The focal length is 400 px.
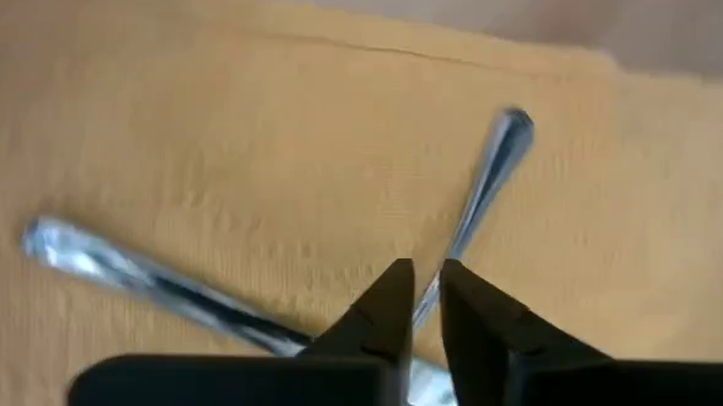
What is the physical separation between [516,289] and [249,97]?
13.6cm

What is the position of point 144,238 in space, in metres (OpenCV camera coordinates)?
(-0.068, 0.011, 0.128)

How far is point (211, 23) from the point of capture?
5.44 inches

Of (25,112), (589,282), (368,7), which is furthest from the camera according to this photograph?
(589,282)

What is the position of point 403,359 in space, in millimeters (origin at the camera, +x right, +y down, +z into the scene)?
(6, 24, 60)

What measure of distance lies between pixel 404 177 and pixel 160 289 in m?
0.094

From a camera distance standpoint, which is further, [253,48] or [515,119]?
[515,119]

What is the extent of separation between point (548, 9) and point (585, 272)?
0.133 meters

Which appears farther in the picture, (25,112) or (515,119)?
(515,119)

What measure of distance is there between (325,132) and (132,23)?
7.1cm

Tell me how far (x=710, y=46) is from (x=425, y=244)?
0.254m

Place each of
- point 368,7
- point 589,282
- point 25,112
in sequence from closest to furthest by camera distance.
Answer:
point 25,112, point 368,7, point 589,282

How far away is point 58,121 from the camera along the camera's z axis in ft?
0.402

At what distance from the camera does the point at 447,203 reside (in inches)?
6.51

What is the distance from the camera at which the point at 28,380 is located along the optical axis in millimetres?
116

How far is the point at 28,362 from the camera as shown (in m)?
0.116

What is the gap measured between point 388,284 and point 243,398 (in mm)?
52

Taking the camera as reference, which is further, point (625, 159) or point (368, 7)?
point (625, 159)

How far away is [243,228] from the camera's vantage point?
0.449ft

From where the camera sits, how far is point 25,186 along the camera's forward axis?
0.119 metres

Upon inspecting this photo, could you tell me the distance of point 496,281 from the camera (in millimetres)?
171

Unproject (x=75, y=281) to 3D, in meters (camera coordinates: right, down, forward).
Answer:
(-0.085, 0.023, 0.121)

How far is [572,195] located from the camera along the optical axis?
7.54 inches
